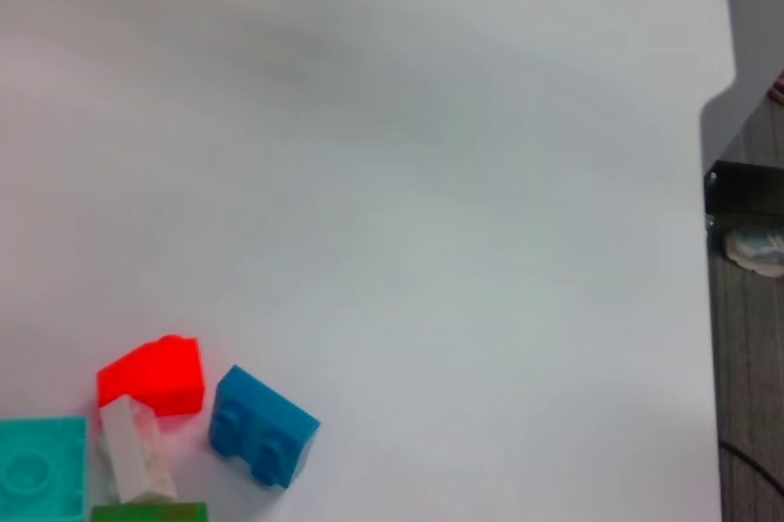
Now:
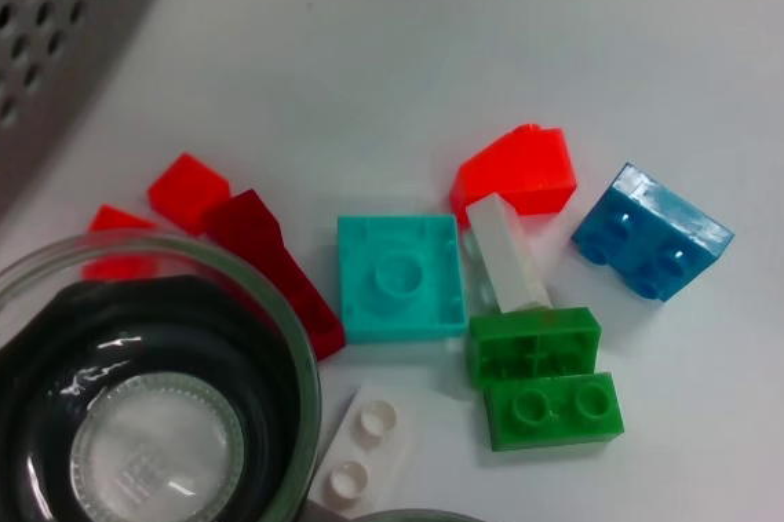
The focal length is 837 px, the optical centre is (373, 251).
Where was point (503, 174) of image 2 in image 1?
[140, 378]
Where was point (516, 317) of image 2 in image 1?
[131, 507]
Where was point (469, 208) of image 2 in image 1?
[102, 409]
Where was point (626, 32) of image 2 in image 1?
[276, 259]
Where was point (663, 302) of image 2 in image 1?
[285, 488]
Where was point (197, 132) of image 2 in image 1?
out of view
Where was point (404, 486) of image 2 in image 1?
out of view
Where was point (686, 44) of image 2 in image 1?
[326, 270]
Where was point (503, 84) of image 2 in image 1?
[162, 301]
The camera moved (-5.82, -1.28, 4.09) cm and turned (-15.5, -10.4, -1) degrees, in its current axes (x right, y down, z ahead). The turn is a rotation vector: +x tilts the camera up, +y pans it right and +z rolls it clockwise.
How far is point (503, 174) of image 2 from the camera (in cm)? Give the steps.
In image 1: (140, 378)
Lens distortion: small
Corrected for the turn = (140, 378) rotated by (15.5, 10.4, 1) degrees = (299, 146)
Disparity in x = 299 − 503 = -204 px
Pixels from centre = 299 − 373 = -74 px
Depth = (focal length × move right − pixels from centre × move ahead) / disparity = (837 × (-5.82) − (-74) × 4.09) / (-204) = (-4871.34 − (-302.66)) / (-204) = -4568.68 / (-204) = 22.4 cm
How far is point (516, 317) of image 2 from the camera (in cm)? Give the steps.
In image 1: (131, 507)
Lens distortion: small
Corrected for the turn = (131, 507) rotated by (15.5, 10.4, 1) degrees = (294, 265)
Disparity in x = 294 − 516 = -222 px
Pixels from centre = 294 − 373 = -79 px
Depth = (focal length × move right − pixels from centre × move ahead) / disparity = (837 × (-5.82) − (-79) × 4.09) / (-222) = (-4871.34 − (-323.11)) / (-222) = -4548.23 / (-222) = 20.5 cm
